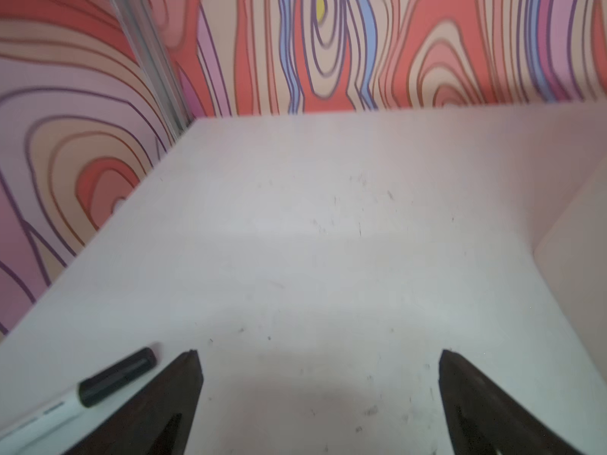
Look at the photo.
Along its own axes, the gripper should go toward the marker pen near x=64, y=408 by 15.0 cm left and 7.2 cm down.
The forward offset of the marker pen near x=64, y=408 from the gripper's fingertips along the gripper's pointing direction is 2.6 cm.
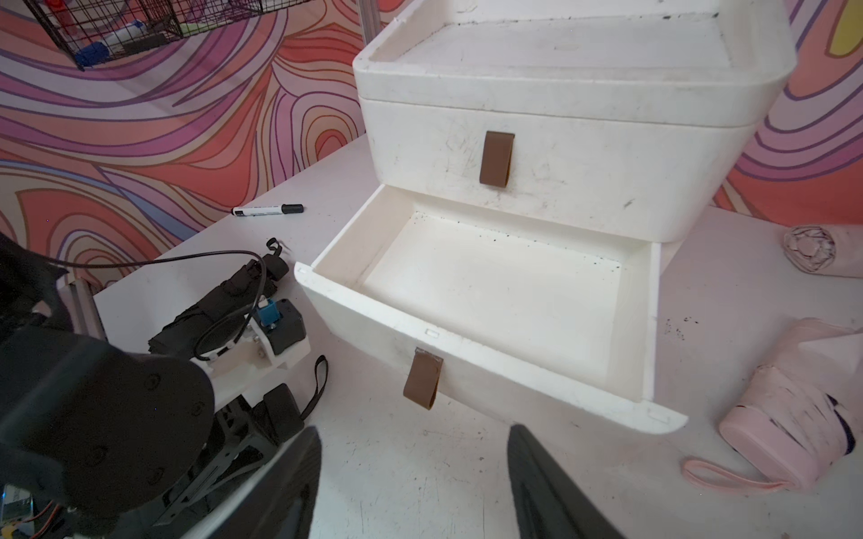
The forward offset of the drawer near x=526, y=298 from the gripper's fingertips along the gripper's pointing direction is 18.0 cm.
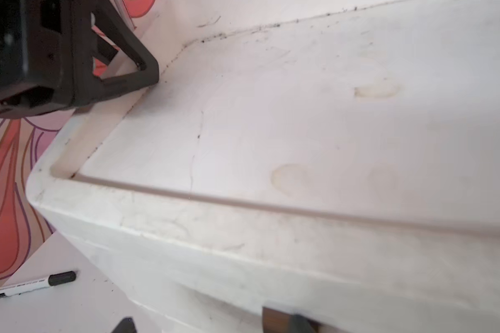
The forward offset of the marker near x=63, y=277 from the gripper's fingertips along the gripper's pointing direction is 24.7 cm.
